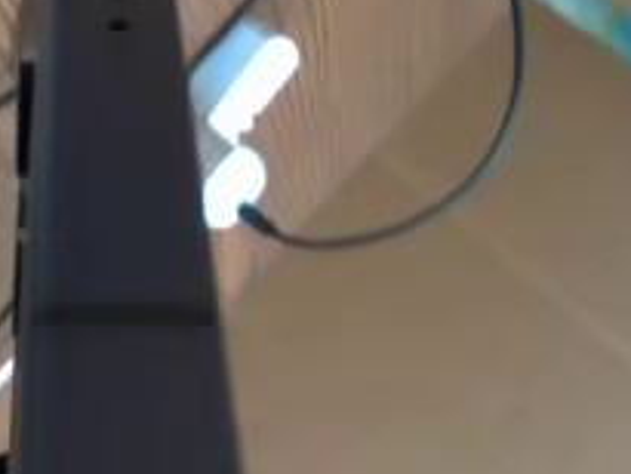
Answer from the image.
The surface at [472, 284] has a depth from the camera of 97.5 cm.
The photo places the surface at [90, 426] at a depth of 6.9 cm.
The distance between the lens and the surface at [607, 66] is 101.4 cm.
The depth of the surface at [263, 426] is 95.7 cm.
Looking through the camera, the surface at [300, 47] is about 63.7 cm away.
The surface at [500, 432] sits 94.6 cm from the camera.
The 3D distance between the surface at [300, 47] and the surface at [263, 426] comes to 43.7 cm.
